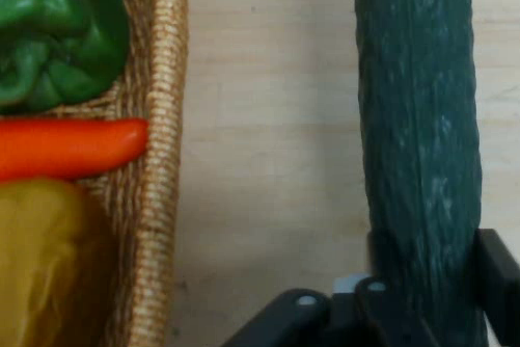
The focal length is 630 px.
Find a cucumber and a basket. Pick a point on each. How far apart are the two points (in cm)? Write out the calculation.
Cucumber: at (413, 11), depth ~ 18.2 cm
Basket: at (148, 199), depth ~ 19.3 cm
Gap in the image plane ~ 9.6 cm
Depth gap = 19.3 - 18.2 = 1.1 cm
Distance = sqrt(gap in the image plane**2 + depth gap**2) = sqrt(9.6**2 + 1.1**2) = 9.7 cm
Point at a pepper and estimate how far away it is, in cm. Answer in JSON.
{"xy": [63, 15], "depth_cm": 22.5}
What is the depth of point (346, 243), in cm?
25.4
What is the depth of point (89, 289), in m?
0.224
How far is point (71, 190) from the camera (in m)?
0.223
